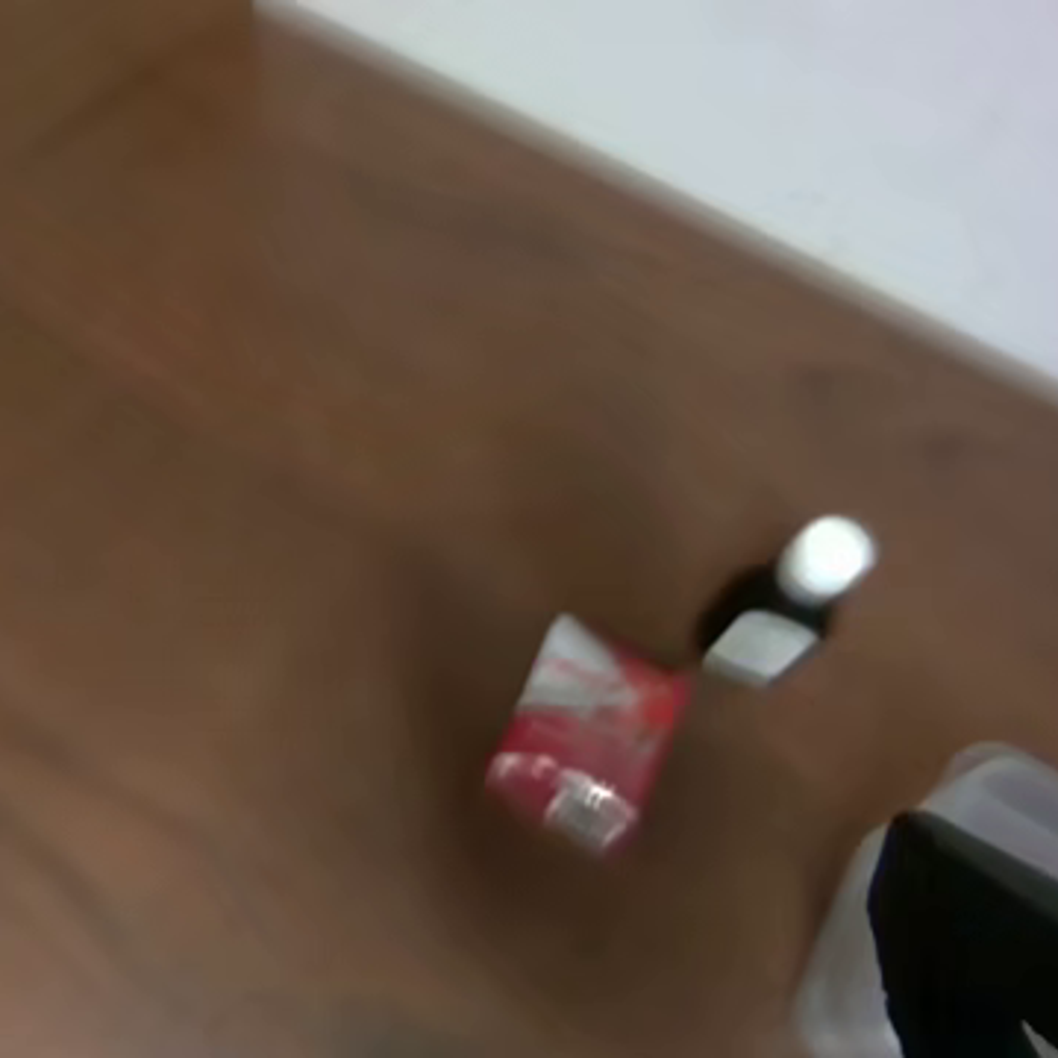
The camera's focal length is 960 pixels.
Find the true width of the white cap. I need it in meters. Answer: Around 0.042 metres.
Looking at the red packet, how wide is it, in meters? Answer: Around 0.067 metres.
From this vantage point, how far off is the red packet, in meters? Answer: Around 0.445 metres.
